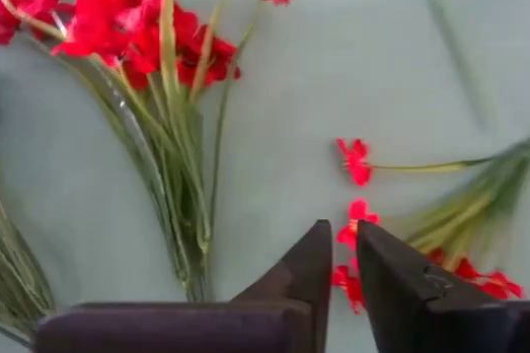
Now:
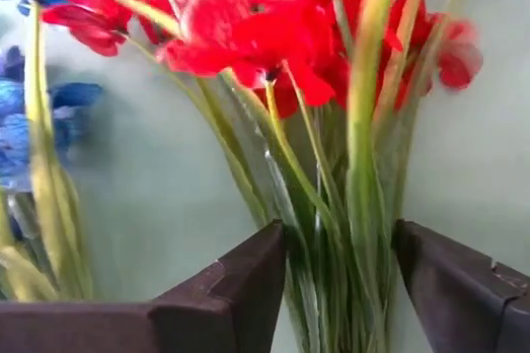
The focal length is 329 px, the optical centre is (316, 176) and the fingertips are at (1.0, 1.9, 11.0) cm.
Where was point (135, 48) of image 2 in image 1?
[28, 40]
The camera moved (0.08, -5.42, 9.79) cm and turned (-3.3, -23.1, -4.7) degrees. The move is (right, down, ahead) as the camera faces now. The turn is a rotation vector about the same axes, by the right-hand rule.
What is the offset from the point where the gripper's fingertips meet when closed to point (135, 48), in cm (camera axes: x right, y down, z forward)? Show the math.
Match in image 1: (28, 40)
Lens distortion: small
Without the rotation = (28, 40) rotated by (3.3, 23.1, 4.7) degrees = (214, 34)
Parallax in x = 214 − 135 = 79 px
Pixels from centre = 214 − 316 = -102 px
Depth = (focal length × move right − pixels from centre × move ahead) ÷ parallax = (329 × 0.08 − (-102) × 9.79) ÷ 79 = (26.32 − (-998.58)) ÷ 79 = 1024.9 ÷ 79 = 13.0 cm
Right of the camera = (x − centre x) × depth ÷ focal length = (135 − 316) × 13.0 ÷ 329 = -7.2 cm
Down from the camera = (y − centre y) × depth ÷ focal length = (48 − 176) × 13.0 ÷ 329 = -5.1 cm
From the fingertips = (right, down, depth) − fingertips = (-7.2, -5.1, 13.0) − (1.0, 1.9, 11.0) = (-8.2, -7.0, 2.0) cm
If I closed now, would that point be between the fingertips? no
